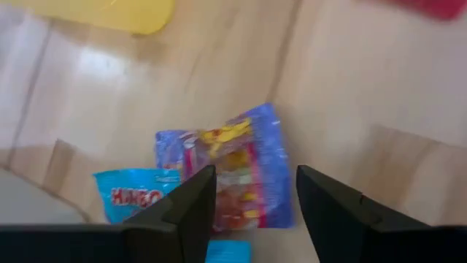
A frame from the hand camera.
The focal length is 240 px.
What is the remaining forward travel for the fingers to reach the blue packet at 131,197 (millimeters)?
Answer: About 30 millimeters, forward only.
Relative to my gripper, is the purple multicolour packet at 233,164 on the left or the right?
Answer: Pretty sure it's left.
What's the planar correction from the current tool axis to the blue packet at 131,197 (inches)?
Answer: To line the gripper up with the blue packet at 131,197 in its own frame, it should move 3.0 inches left and 1.3 inches down.
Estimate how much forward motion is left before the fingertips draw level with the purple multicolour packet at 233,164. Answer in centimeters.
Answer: Estimated 2.7 centimeters.
